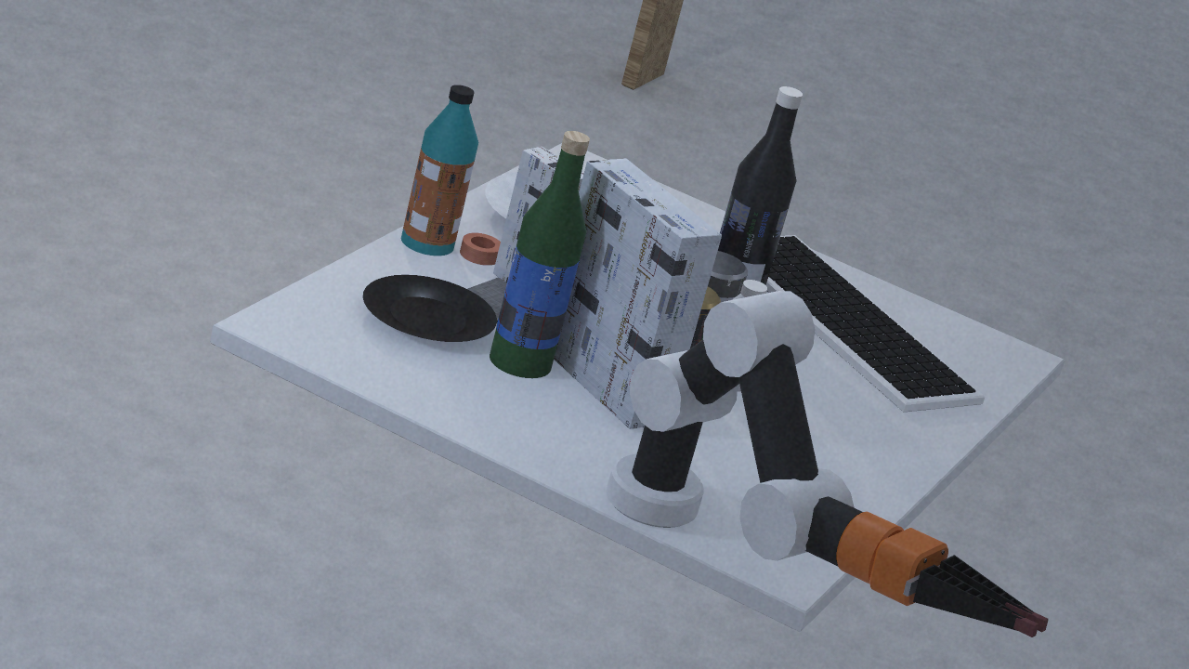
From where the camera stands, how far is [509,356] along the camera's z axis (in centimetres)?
323.3

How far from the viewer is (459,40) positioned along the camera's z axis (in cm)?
602.5

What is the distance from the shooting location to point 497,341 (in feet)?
10.640

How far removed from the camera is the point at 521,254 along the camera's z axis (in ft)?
10.451

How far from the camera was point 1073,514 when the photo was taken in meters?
4.735

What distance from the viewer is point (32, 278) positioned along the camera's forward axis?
461.2 cm

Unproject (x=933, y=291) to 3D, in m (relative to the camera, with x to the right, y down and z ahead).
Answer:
(0.673, -0.086, 5.428)

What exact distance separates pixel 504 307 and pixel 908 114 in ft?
10.455

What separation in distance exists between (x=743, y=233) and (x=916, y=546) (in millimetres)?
838

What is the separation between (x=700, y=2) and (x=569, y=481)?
12.148 feet

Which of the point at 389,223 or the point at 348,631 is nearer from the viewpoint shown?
the point at 348,631

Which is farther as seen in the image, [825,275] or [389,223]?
[389,223]

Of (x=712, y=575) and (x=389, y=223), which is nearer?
(x=712, y=575)

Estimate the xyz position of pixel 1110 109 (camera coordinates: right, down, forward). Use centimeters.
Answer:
(125.1, -54.6, 662.2)

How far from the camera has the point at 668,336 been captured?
10.306 feet

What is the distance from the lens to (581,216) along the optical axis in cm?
317.8

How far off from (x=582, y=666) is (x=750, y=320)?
4.111 ft
